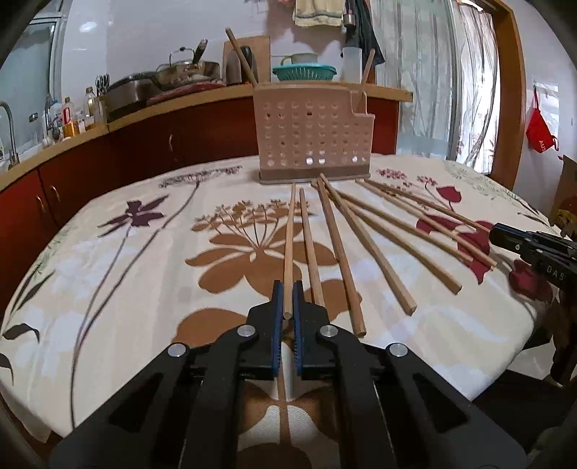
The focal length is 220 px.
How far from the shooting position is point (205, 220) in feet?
0.82

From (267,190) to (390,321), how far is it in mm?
242

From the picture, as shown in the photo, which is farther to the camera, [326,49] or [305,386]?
[326,49]

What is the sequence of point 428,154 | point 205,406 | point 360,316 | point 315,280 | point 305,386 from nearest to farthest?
point 205,406, point 305,386, point 360,316, point 315,280, point 428,154

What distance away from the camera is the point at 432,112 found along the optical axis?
113.3 cm

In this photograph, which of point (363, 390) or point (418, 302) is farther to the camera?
point (418, 302)

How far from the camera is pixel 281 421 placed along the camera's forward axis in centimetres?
8.0

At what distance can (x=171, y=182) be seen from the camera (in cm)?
37.8

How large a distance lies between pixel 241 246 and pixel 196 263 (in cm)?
4.5

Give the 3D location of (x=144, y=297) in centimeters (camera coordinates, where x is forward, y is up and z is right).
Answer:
(14.8, -5.2, -11.7)

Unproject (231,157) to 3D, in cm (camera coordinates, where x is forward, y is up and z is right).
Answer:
(69.9, 25.4, -18.9)

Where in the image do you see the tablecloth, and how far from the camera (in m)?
[119,289], 0.153 m

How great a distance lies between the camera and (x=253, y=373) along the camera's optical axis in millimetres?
62

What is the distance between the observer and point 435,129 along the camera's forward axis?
3.914ft

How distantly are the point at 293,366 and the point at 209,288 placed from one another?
86 millimetres

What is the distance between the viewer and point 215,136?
659mm

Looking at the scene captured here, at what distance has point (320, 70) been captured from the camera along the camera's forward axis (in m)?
0.75

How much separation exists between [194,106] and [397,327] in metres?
0.77
